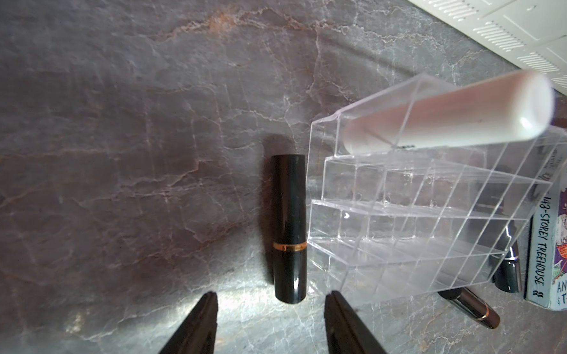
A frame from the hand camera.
The distance separating the organizer seen at 398,221 and the lone black lipstick seen at 290,228 is roughly eleven centimetres.
The distance separating the spot at pixel 104,60 and the table seen at 116,155 is roughly four centimetres.
The distance separating the spot at pixel 184,103 and the spot at pixel 359,3 is roughly fourteen centimetres.
The distance separating the spot at pixel 128,317 and the spot at pixel 219,97 is roughly eleven centimetres.
The distance separating the spot at pixel 142,269 and the spot at pixel 305,146 is roughly eleven centimetres.
